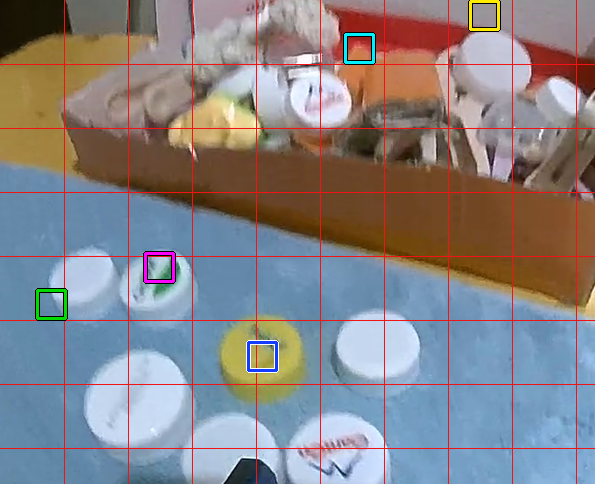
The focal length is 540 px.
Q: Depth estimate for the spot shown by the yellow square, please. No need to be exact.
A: 330 mm from the camera.
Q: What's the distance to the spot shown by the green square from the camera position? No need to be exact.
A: About 225 mm from the camera.
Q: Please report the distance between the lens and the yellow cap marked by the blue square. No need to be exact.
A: Looks like 177 mm.
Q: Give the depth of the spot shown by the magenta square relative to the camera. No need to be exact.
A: I'd say 214 mm.
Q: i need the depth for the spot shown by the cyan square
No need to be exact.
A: Roughly 278 mm.
